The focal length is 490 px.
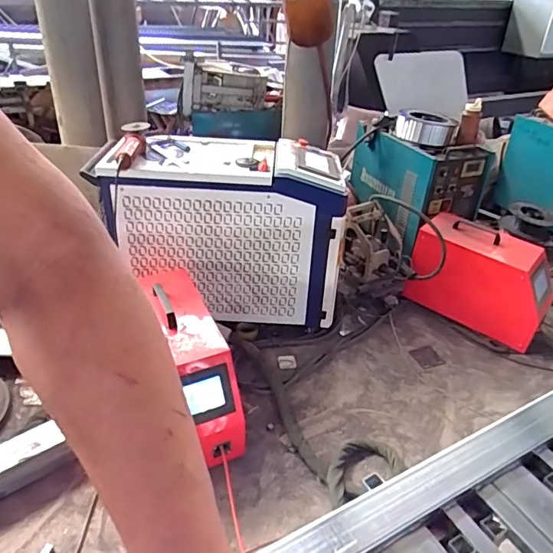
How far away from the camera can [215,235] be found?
176.1cm

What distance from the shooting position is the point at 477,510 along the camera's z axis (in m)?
0.559

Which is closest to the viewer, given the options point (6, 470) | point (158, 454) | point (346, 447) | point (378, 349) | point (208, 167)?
point (158, 454)

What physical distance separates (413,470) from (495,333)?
1.641 metres

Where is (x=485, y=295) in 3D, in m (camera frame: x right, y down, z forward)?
(0.859, 0.077, 2.012)

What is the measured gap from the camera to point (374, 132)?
7.994 feet

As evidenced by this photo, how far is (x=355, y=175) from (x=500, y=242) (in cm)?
90.0

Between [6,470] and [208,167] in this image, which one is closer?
[6,470]

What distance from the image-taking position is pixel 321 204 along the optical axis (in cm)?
168.4

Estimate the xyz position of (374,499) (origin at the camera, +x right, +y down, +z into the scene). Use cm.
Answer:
(10.5, 24.0, 52.9)

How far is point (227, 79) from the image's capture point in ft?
8.209

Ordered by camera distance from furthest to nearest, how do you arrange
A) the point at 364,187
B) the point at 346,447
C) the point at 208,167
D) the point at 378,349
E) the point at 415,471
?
the point at 364,187 > the point at 378,349 > the point at 208,167 > the point at 346,447 > the point at 415,471

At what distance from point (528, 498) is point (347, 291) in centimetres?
173.1

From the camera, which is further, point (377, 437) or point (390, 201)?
point (390, 201)

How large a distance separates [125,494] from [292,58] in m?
2.101

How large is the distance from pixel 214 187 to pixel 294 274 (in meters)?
0.454

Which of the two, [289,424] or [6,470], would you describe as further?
[289,424]

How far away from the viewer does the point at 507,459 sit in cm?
58.3

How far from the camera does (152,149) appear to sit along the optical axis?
1762 mm

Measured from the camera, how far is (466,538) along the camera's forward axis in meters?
0.518

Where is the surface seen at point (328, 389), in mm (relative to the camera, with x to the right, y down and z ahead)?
(191, 412, 1788)

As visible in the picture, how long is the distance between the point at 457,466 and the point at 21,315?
494mm

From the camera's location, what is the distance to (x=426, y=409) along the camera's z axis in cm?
170.7
